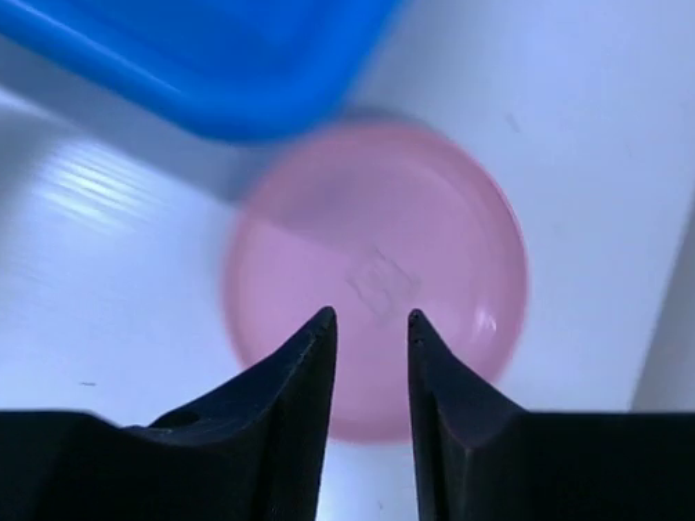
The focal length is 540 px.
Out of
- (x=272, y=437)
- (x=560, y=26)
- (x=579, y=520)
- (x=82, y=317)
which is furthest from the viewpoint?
(x=560, y=26)

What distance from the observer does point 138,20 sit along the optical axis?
0.32m

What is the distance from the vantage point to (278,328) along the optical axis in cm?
34.1

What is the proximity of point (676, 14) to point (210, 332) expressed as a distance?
442 mm

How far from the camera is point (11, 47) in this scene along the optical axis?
308 millimetres

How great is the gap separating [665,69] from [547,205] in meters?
0.16

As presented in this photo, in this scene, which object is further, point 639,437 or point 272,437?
point 272,437

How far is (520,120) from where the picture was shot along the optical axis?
38.6 centimetres

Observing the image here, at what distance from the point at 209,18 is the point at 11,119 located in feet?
0.40

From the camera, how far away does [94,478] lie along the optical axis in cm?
3.4

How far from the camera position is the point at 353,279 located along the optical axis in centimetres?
35.3

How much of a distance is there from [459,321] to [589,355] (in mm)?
115

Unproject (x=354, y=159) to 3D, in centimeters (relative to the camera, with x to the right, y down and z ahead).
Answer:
(0.5, -6.5, 34.7)

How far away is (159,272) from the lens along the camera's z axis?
329 millimetres

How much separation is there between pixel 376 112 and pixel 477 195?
8.8cm

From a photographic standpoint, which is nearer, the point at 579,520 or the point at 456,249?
the point at 579,520

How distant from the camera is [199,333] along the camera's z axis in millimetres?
335

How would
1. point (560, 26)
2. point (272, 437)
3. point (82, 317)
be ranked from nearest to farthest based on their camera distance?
1. point (272, 437)
2. point (82, 317)
3. point (560, 26)

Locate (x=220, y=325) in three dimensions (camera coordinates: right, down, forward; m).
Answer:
(-0.077, 0.039, 0.339)

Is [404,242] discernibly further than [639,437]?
Yes

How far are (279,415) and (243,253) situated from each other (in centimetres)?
25.6

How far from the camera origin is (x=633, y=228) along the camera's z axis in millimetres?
411

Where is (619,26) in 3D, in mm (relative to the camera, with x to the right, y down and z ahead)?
(216, -186, 408)
